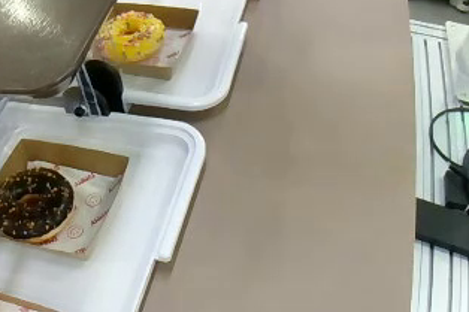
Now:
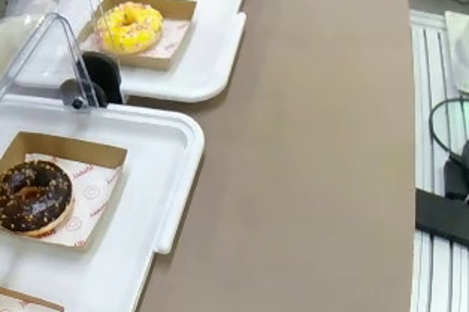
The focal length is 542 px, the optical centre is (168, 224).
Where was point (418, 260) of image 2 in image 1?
[418, 269]
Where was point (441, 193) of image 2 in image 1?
[441, 202]
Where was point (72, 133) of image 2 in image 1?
[74, 141]
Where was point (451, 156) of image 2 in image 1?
[452, 165]
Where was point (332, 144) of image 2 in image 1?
[332, 153]
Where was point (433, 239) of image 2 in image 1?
[433, 249]
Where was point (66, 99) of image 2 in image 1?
[68, 107]
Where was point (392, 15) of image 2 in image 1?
[393, 25]
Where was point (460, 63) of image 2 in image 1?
[461, 72]
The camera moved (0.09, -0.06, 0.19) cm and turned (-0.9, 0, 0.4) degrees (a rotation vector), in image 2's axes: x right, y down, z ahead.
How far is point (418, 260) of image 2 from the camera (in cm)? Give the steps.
Match in image 1: (418, 269)
Lens distortion: too large to triangulate
Depth by eye ≈ 67.2 cm
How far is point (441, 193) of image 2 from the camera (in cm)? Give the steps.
Match in image 1: (441, 202)
Lens distortion: too large to triangulate
Depth by eye ≈ 71.8 cm
